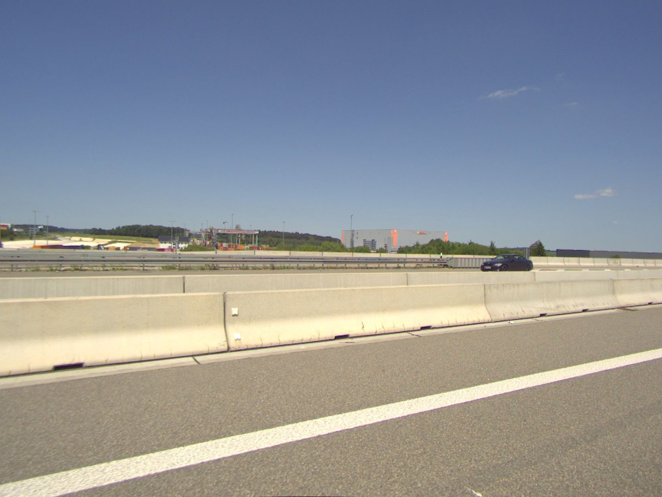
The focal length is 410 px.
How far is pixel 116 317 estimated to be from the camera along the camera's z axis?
5145mm

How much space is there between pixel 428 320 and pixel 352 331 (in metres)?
1.90

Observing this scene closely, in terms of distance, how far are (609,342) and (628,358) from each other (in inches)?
51.8

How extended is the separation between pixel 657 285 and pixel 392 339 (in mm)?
12727

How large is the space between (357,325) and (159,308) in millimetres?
3356

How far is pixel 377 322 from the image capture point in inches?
294

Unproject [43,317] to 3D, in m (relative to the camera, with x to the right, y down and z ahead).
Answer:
(-3.46, 0.79, 4.72)

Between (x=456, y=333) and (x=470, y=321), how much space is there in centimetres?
131

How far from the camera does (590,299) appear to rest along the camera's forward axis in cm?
1189

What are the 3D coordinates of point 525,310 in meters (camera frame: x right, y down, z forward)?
(4.62, 1.42, 9.98)

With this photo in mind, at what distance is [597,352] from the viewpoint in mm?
6512

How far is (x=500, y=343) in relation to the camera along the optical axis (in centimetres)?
685

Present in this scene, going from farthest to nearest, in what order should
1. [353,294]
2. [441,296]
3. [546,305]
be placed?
[546,305]
[441,296]
[353,294]

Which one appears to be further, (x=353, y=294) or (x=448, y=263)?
(x=448, y=263)

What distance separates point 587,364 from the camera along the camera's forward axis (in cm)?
577

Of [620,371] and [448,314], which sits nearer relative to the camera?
[620,371]

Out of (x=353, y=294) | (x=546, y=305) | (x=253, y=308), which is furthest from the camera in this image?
(x=546, y=305)

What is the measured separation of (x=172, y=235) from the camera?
79.5 feet

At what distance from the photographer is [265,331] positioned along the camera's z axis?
6.23 m

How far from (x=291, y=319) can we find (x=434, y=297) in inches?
132

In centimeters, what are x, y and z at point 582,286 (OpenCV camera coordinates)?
(704, 104, 1184)

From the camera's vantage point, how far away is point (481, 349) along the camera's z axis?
6.38m

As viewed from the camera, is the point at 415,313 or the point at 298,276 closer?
the point at 415,313
